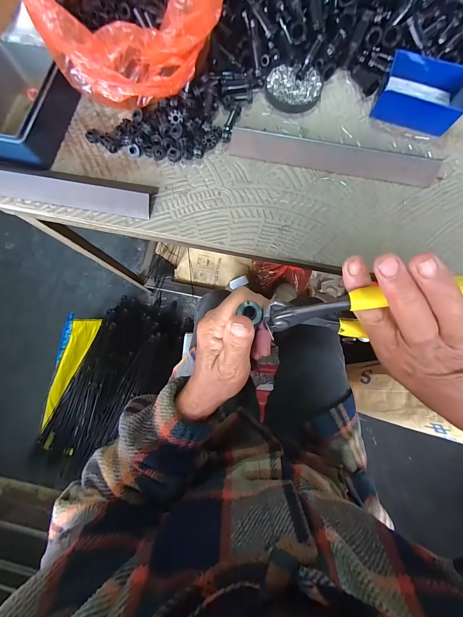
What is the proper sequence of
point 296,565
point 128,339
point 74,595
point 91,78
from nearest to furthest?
point 296,565, point 74,595, point 91,78, point 128,339

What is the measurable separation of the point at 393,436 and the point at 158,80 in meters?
1.289

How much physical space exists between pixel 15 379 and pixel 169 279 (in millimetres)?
894

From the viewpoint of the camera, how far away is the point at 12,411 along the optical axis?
1310 mm

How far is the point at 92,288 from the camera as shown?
3.938 feet

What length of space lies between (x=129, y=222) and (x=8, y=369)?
4.467ft

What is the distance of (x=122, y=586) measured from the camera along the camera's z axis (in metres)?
0.208

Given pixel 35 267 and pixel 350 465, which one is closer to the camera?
pixel 350 465

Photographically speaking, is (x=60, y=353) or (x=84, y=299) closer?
(x=60, y=353)

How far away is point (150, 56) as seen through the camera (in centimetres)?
29.8

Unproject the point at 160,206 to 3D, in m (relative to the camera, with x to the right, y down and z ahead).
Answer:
(-0.099, -0.145, 0.367)

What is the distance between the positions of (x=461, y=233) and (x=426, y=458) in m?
0.973

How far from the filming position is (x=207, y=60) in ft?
1.203

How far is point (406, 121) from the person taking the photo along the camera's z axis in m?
0.379

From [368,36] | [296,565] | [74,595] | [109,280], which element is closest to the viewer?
[296,565]

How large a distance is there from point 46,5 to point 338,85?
39.4 centimetres

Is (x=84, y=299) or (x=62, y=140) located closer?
(x=62, y=140)

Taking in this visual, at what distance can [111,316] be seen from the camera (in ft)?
3.633

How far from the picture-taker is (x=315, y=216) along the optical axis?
1.202ft

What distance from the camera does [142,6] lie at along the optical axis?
0.335 m

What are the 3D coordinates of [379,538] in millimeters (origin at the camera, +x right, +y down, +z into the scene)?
(127, 194, 258)

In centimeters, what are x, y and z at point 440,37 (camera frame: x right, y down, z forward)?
(33.6, -43.7, 39.9)

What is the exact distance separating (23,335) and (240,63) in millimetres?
1368
